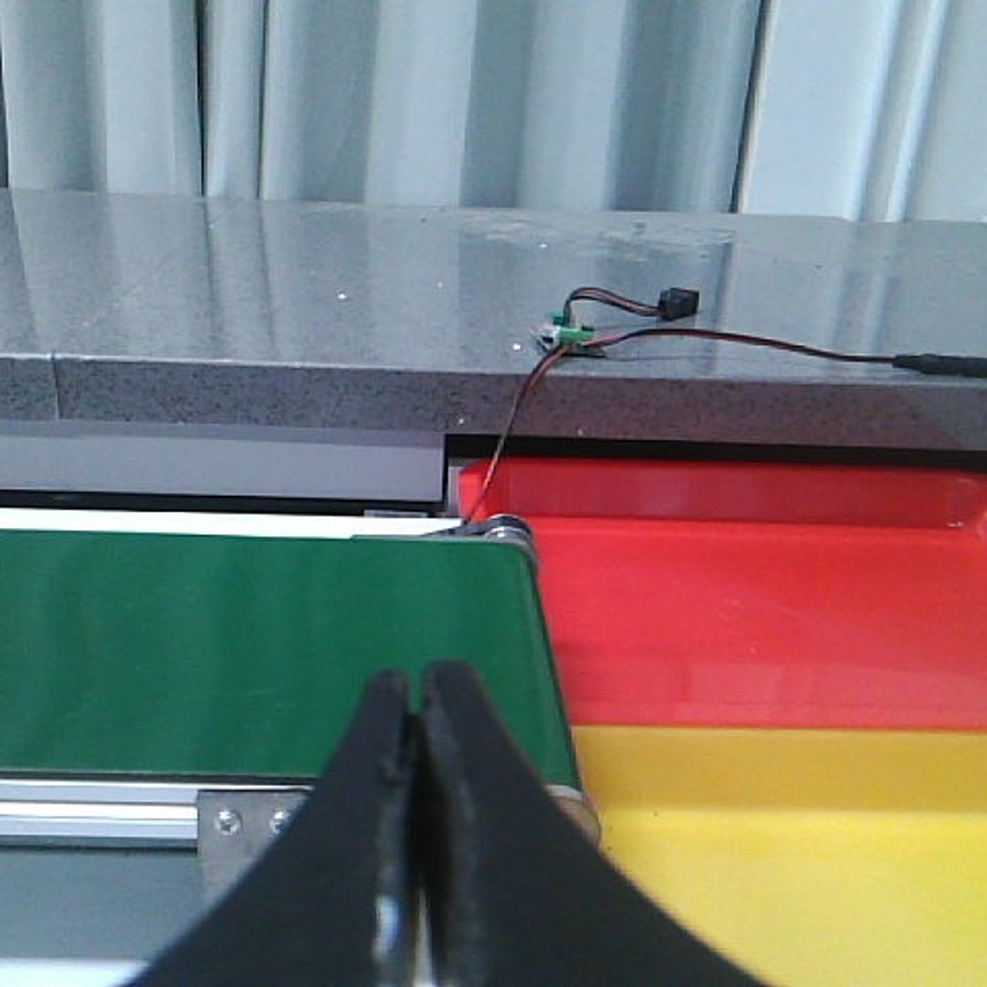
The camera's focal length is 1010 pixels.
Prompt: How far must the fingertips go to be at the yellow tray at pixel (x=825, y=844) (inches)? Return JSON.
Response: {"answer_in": 11.9}

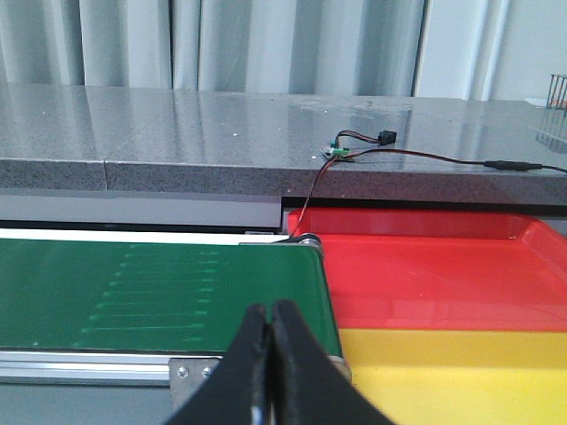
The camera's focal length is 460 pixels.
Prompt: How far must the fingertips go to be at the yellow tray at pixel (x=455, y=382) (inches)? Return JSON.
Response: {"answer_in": 12.0}

